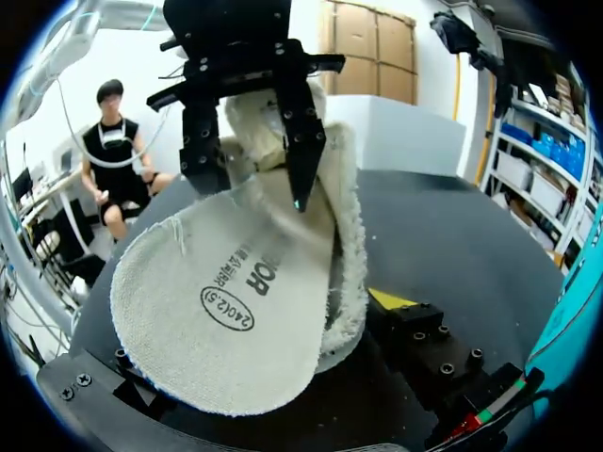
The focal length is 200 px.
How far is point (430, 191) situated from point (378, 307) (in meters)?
0.29

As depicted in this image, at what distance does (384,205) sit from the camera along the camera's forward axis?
0.24m

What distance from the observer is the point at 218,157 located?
3.99 inches

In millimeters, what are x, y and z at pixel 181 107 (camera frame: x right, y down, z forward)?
(-943, -912, 1169)

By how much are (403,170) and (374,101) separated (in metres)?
0.16

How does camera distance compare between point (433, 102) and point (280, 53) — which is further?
point (433, 102)

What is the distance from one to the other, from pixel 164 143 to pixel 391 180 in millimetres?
1742

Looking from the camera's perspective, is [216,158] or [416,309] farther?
[216,158]

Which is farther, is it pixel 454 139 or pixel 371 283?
pixel 454 139

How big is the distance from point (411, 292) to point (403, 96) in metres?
1.67

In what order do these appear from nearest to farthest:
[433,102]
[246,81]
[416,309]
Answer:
[416,309] → [246,81] → [433,102]

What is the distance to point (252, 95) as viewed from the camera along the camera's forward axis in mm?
113

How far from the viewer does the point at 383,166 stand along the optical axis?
1.167 feet

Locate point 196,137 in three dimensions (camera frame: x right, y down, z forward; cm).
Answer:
(-6.0, -5.0, 9.6)

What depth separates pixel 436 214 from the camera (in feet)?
0.76

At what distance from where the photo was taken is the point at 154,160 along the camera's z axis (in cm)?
135.3

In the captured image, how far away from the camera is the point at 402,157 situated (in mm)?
350

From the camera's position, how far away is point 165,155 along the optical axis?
4.447ft

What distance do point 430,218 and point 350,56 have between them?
1.43 metres

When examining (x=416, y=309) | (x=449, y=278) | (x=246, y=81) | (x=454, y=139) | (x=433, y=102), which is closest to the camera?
(x=416, y=309)

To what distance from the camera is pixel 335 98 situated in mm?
420

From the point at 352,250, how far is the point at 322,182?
0.140 ft

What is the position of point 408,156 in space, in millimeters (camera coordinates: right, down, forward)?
(218, -136, 350)
